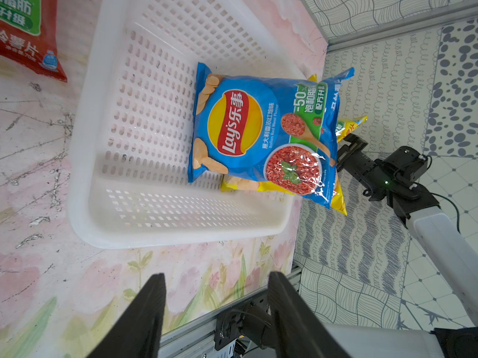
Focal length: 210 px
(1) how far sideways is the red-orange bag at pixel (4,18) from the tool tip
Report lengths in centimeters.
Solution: left by 15.6 centimeters
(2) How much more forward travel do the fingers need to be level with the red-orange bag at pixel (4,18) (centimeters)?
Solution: 12.0 centimeters
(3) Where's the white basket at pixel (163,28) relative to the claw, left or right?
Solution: left
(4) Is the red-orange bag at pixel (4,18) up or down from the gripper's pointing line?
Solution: up
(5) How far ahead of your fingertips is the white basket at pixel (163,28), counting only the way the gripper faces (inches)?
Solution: 9.9 inches
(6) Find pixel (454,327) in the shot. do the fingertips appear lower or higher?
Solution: higher
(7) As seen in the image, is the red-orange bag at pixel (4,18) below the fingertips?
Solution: no
